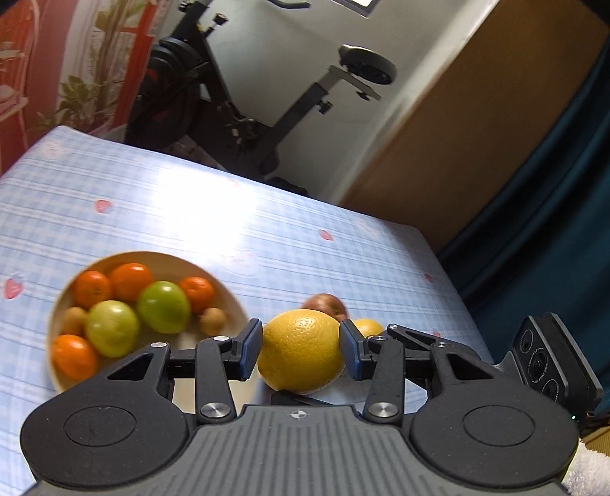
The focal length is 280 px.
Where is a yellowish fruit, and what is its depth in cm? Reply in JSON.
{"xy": [299, 359], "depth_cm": 13.4}
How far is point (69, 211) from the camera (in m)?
0.233
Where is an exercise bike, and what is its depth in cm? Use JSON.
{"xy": [170, 109], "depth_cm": 88.2}
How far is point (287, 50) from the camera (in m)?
0.943
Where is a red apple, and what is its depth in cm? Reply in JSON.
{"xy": [327, 303], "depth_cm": 28.2}
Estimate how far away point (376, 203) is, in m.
0.708
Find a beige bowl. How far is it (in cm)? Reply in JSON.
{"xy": [166, 267], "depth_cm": 24.6}
